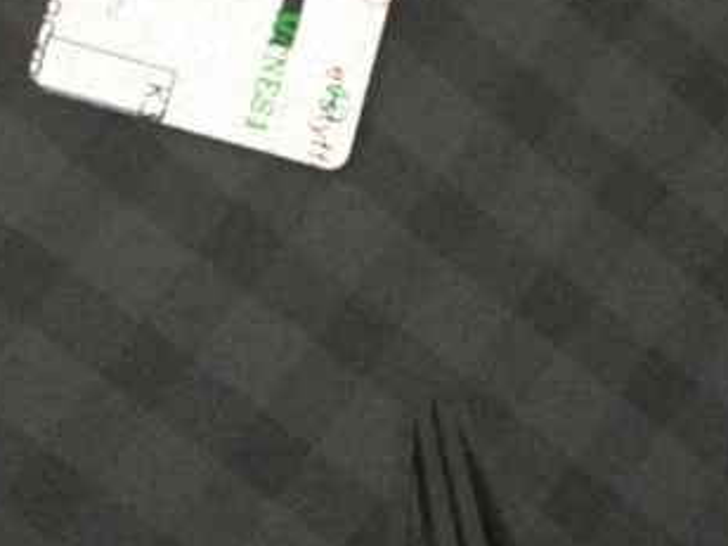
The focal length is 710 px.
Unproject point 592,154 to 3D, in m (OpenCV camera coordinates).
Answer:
(0.042, -0.022, 0.130)

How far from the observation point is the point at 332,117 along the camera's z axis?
0.121 m

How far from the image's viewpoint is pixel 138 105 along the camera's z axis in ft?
0.379

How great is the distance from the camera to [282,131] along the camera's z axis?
120 millimetres

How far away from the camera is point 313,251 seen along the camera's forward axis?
0.402ft

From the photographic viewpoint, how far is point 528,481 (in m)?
0.131

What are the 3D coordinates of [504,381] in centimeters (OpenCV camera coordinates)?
(2.5, 1.9, 12.9)

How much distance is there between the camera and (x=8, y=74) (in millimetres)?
113

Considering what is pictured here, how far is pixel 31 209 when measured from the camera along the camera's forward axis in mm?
115

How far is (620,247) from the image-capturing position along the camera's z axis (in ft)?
0.431

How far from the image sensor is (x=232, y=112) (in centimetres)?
11.8

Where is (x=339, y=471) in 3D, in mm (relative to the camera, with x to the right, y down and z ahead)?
(-4, 34, 125)

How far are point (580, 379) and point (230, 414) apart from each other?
0.062 metres
